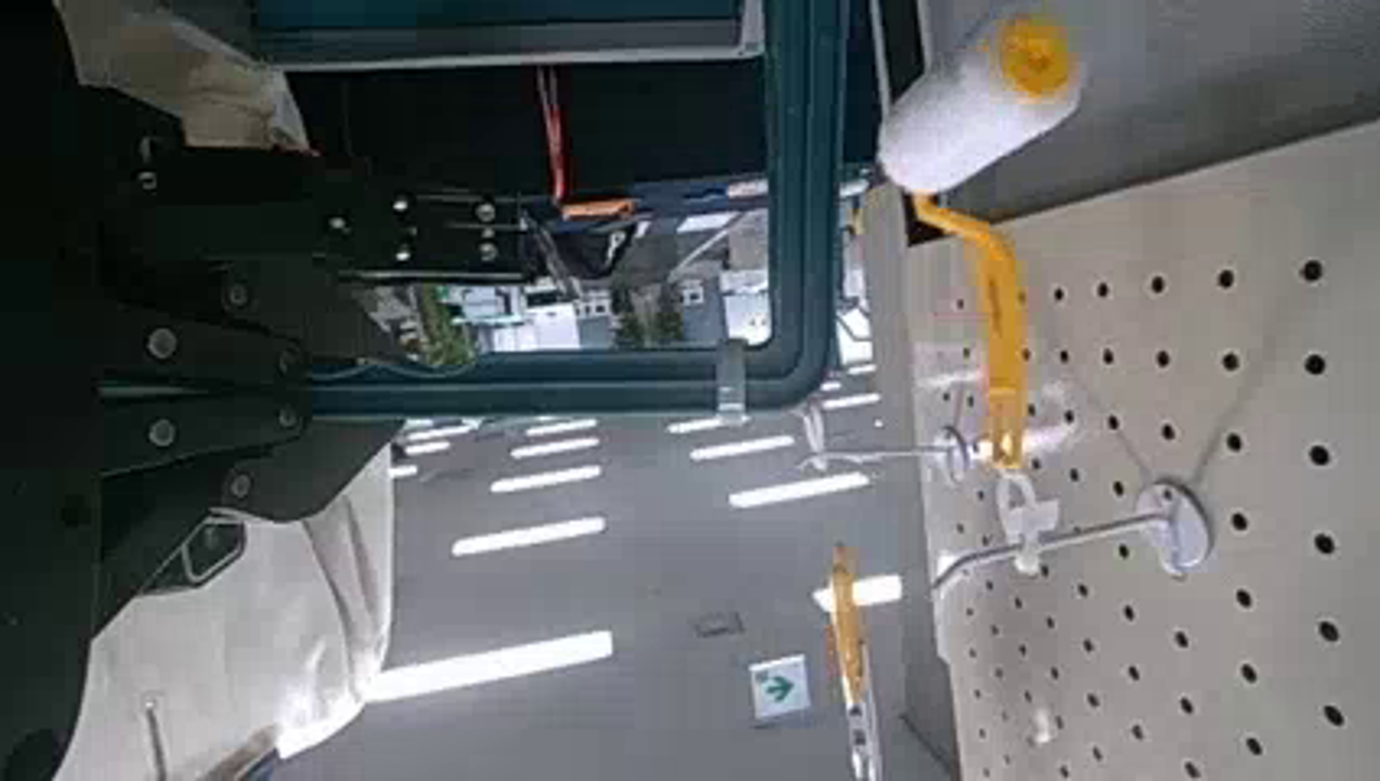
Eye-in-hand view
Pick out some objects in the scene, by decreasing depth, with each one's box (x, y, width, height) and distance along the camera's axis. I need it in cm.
yellow handled tool: [911, 195, 117, 274]; 27.6 cm
metal pegboard hook: [931, 478, 283, 124]; 27.6 cm
white pegboard: [908, 127, 472, 654]; 24.7 cm
white paint roller: [879, 7, 205, 188]; 22.5 cm

